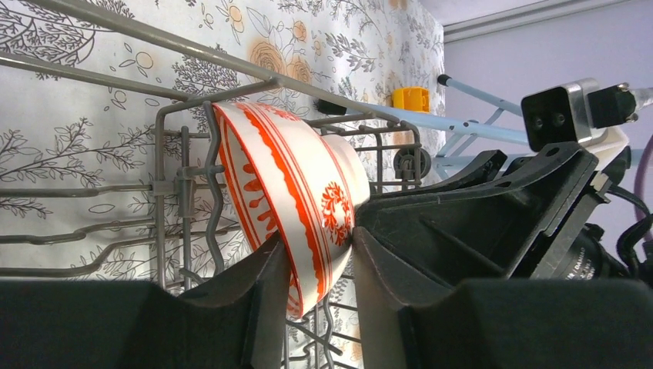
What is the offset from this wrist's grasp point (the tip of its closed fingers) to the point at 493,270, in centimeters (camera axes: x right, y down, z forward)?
(8.5, 2.3, 1.6)

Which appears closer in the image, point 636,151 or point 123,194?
point 123,194

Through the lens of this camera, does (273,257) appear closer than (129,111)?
Yes

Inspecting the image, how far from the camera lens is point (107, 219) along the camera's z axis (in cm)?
16.5

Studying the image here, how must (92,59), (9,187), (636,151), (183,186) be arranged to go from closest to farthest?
(9,187) < (92,59) < (183,186) < (636,151)

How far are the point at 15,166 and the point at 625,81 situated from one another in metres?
0.784

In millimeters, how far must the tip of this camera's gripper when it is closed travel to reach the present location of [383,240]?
37

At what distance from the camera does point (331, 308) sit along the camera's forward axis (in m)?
0.335

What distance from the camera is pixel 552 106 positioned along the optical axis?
0.703 ft

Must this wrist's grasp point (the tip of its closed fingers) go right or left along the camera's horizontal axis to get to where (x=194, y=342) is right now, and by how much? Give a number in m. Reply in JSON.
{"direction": "left", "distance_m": 0.016}

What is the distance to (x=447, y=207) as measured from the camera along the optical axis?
174 millimetres

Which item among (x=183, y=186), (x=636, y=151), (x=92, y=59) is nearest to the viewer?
(x=92, y=59)

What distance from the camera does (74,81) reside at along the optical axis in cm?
15.3

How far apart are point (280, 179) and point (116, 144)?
0.344 feet

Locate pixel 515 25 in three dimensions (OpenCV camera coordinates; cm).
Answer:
(36.1, -31.3, 63.1)

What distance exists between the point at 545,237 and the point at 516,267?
22 mm

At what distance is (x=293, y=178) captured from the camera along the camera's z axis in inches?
4.87

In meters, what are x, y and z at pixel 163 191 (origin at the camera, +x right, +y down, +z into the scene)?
(-0.093, 0.002, 0.187)

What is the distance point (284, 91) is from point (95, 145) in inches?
5.90

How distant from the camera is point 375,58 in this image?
411mm

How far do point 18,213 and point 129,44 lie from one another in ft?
0.318

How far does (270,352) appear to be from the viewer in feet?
0.276

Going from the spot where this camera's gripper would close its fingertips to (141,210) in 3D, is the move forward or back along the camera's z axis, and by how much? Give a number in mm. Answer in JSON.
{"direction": "forward", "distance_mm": 30}

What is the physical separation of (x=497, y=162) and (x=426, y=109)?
0.797 ft

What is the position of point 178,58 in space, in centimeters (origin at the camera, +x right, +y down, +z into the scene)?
(-8.9, -7.8, 19.6)

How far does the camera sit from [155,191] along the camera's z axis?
0.182 metres

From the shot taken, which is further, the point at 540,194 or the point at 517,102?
the point at 517,102
